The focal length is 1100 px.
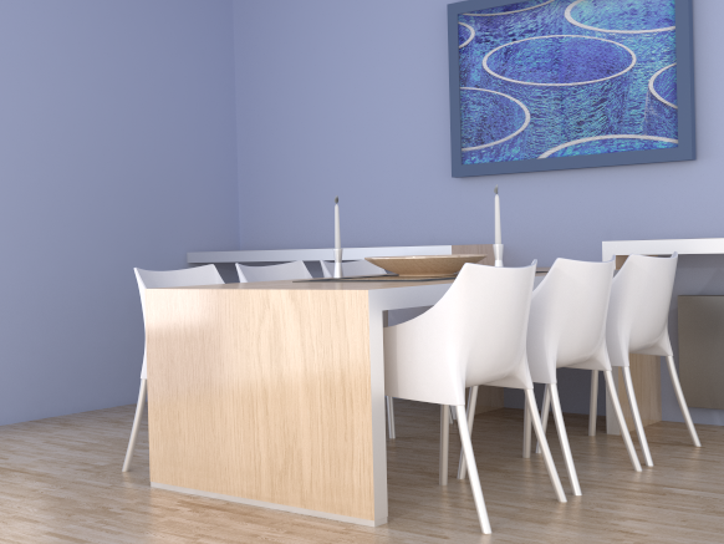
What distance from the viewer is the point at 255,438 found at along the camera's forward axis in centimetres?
364

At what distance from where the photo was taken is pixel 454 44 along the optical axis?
18.9ft

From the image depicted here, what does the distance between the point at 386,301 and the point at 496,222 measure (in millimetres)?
914

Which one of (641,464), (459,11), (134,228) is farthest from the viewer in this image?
(134,228)

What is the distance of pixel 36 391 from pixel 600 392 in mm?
2825

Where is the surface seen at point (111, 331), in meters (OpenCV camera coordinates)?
(-1.38, 0.33, 5.99)

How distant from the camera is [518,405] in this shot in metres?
5.71

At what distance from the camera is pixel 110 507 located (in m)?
3.65

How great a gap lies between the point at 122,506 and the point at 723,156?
307 cm

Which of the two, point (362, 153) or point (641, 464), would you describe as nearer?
point (641, 464)

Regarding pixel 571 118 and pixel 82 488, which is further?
pixel 571 118

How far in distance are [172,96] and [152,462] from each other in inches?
118

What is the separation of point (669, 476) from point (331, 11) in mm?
3432

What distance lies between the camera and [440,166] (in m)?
5.94

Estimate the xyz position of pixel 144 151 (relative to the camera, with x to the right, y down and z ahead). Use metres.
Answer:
(-1.24, -0.69, 6.20)

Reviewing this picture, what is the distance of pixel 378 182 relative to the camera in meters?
6.18

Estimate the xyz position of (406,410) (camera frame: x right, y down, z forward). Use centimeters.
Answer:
(22, 71, 572)

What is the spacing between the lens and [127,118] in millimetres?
6094

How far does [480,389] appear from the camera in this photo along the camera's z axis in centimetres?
558

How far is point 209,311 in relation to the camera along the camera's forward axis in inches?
147

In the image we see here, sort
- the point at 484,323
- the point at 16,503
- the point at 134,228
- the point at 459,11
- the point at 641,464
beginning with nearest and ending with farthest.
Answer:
the point at 484,323, the point at 16,503, the point at 641,464, the point at 459,11, the point at 134,228

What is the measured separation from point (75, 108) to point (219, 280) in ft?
5.97

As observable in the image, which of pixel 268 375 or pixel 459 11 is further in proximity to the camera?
pixel 459 11
